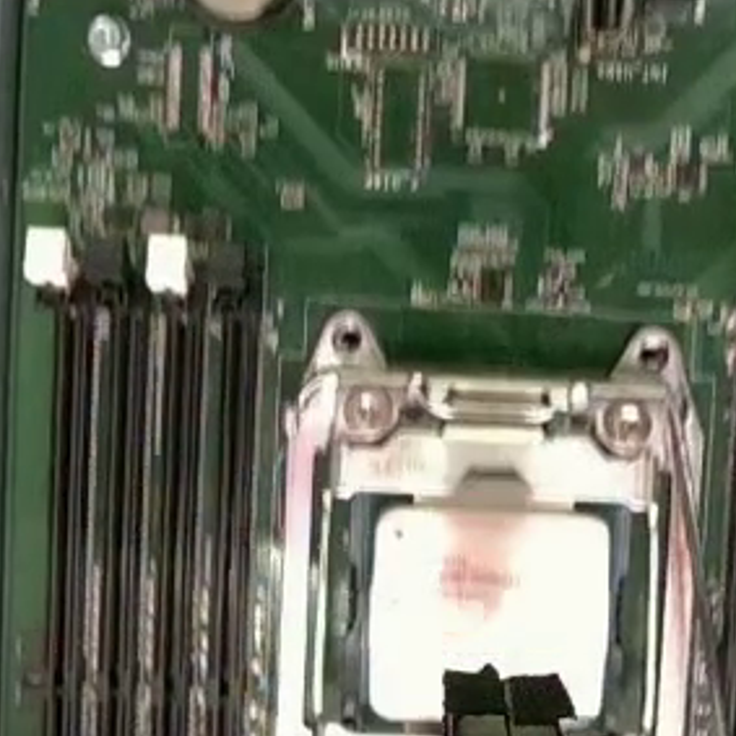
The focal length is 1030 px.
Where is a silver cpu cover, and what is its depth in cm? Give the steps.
Position in the image: (479, 518)
Edges: (284, 560), (689, 581)
Apparent span = √((689 − 284)² + (581 − 560)²) = 406 px
Real span ≈ 7.5 cm
Distance from the camera = focal length × real span ÷ apparent span = 1030 × 7.5 ÷ 406 = 19.0 cm
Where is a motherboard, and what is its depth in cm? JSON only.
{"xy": [654, 271], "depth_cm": 18.8}
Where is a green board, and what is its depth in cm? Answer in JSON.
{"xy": [513, 188], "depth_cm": 18.8}
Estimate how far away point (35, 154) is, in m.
0.189
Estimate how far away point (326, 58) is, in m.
0.187
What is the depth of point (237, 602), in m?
0.190
